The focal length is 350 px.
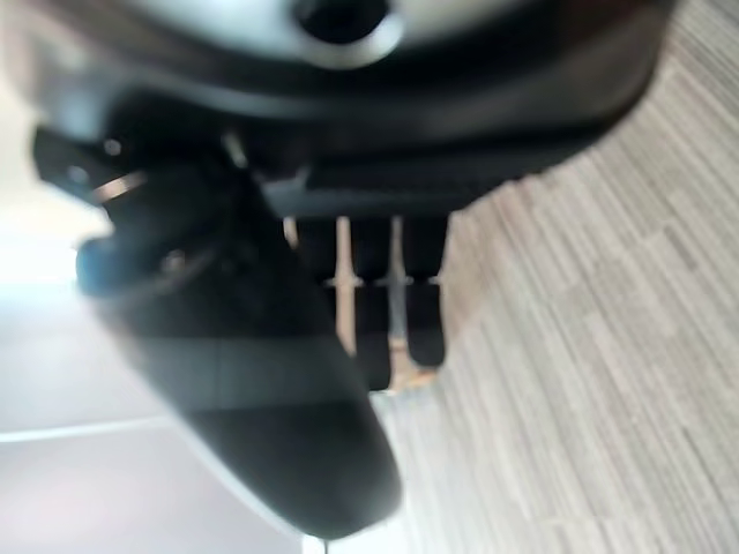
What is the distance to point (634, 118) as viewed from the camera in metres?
0.65

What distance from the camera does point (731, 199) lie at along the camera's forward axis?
0.52 metres

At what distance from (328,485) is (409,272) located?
6.9 centimetres

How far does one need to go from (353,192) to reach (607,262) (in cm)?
79.4

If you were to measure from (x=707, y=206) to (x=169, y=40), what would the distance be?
759 mm

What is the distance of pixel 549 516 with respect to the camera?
30.80 inches

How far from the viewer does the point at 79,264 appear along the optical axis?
2.38 inches

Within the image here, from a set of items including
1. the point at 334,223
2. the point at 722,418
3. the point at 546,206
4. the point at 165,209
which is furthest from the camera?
the point at 546,206

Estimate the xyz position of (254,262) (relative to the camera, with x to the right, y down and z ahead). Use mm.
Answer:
(-21, -5, 63)

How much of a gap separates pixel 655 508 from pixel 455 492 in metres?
0.62

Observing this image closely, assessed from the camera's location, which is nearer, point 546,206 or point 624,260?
point 624,260

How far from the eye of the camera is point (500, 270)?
971mm

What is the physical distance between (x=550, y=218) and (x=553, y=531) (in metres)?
0.70

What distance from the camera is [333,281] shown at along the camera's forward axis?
0.473 feet

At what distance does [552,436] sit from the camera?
78.7cm

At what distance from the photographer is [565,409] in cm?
76.5

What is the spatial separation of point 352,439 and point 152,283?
0.05m

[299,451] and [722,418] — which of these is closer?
[299,451]

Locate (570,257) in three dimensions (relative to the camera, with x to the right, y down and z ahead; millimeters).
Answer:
(448, -67, 775)

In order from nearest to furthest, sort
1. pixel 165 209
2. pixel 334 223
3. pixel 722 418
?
pixel 165 209 → pixel 334 223 → pixel 722 418

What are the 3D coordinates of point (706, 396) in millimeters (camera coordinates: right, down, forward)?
(528, 170, 541)

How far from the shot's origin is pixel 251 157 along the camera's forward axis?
0.194ft
